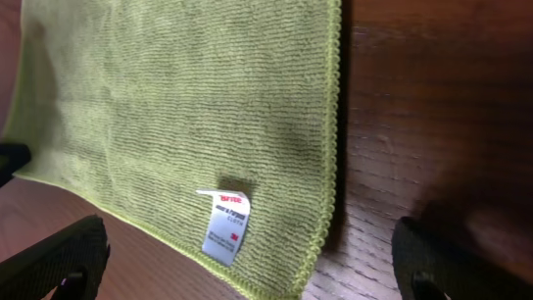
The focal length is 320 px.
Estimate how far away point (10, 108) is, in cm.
32.4
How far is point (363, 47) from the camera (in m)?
0.106
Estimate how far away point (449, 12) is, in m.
0.091
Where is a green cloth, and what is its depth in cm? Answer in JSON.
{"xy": [177, 85], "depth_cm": 16.2}
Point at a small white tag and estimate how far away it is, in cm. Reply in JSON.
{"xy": [230, 203], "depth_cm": 14.0}
